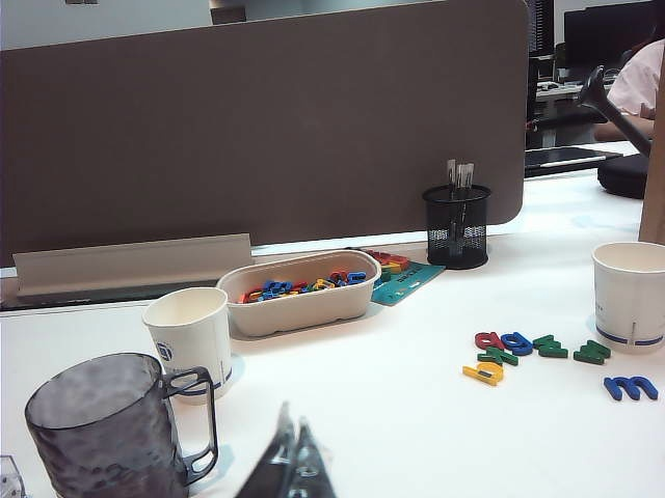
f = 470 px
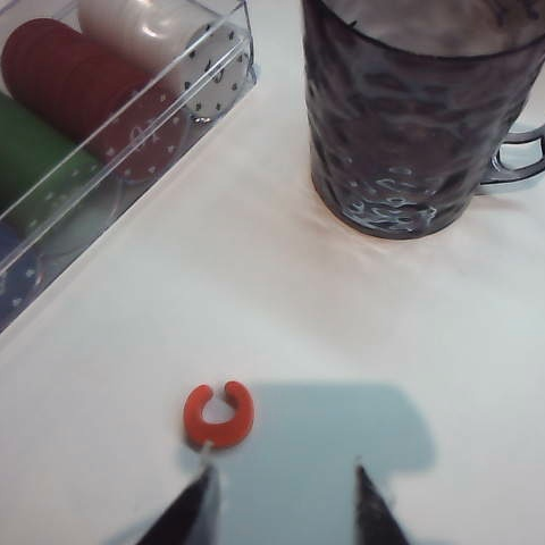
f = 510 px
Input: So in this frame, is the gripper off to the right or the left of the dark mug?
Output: left
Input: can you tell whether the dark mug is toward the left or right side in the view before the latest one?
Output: left
